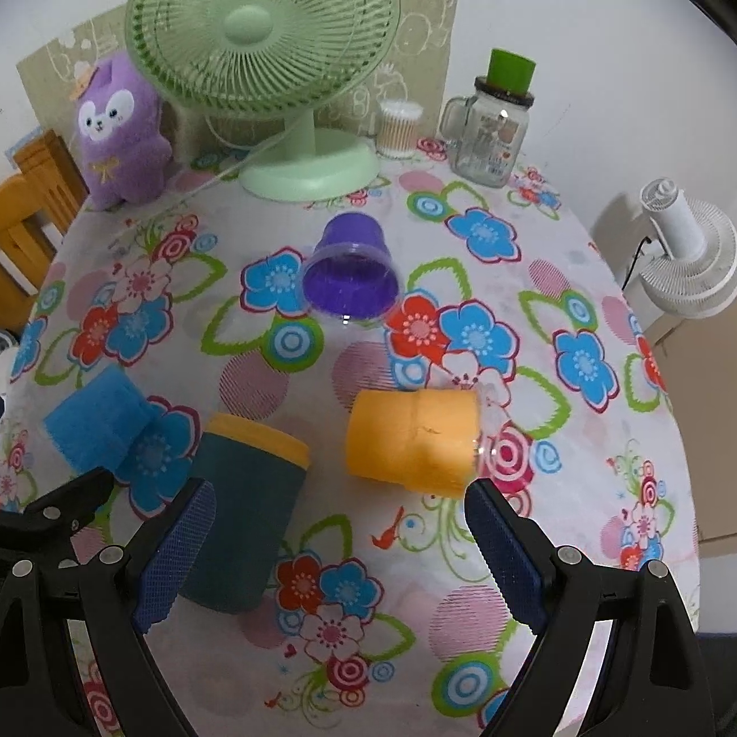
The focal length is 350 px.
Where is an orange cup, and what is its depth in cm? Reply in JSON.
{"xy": [413, 442], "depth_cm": 18.0}
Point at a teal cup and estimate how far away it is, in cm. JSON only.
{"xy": [242, 510], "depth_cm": 17.2}
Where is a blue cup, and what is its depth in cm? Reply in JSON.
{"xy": [94, 422], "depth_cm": 19.0}
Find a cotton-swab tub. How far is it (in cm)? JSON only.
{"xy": [398, 127], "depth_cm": 34.7}
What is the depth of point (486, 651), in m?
0.175
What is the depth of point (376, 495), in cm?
22.5
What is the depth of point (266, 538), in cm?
17.6
